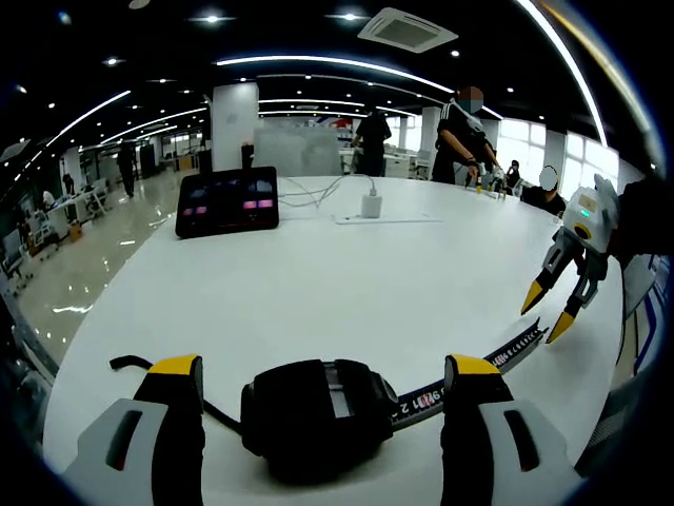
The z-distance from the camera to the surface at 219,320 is 225 mm.
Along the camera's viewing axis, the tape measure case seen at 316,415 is 74 mm out.
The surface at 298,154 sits 1026 mm from the camera.
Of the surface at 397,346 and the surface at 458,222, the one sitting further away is the surface at 458,222.
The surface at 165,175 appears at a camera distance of 3915 mm.
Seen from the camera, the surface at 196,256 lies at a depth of 343 mm.
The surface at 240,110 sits 3649 mm from the camera.
